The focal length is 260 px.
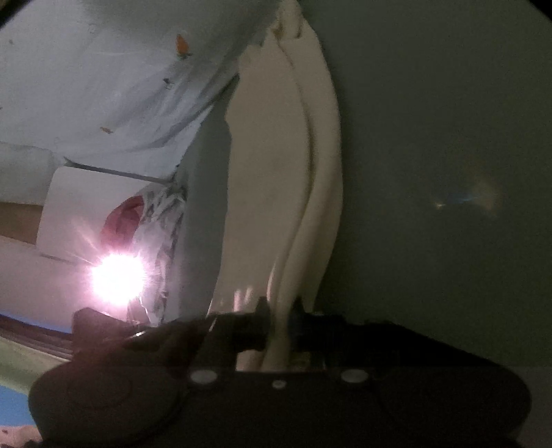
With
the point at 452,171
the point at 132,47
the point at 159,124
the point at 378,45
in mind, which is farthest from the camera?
the point at 159,124

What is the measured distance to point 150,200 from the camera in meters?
0.605

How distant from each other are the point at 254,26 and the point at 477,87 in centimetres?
47.1

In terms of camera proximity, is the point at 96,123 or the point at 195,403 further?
the point at 96,123

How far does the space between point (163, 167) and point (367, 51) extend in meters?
0.881

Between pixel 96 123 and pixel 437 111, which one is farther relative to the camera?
pixel 96 123

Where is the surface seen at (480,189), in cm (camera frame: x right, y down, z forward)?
(9.1, -2.4, 8.9)

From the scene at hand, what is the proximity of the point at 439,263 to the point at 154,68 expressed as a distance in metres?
0.638

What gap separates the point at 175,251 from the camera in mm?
583

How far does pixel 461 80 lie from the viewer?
0.311ft

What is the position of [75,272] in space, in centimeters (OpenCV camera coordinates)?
(-78.4, 11.8, 74.1)

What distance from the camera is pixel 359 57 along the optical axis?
16.6cm

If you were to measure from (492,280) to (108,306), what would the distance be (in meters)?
1.079

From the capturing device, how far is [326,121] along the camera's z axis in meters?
0.158

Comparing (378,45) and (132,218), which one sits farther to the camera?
(132,218)

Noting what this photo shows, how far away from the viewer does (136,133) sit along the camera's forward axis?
662mm

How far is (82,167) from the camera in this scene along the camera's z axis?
0.794m

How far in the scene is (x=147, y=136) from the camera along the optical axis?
2.253 ft

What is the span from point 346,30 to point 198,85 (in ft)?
1.502

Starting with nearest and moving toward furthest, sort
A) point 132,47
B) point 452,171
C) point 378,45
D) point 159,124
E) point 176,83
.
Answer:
point 452,171, point 378,45, point 132,47, point 176,83, point 159,124

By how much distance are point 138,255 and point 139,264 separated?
0.087ft

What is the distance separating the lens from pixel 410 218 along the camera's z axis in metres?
0.122

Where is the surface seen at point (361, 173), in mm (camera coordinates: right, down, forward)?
(51, -43, 154)
